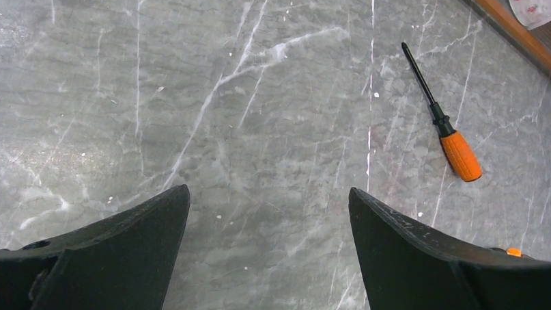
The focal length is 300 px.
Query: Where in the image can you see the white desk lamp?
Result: Can't see any white desk lamp
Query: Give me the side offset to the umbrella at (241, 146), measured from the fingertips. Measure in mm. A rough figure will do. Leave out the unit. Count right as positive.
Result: No umbrella in this image
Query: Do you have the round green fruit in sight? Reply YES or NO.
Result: NO
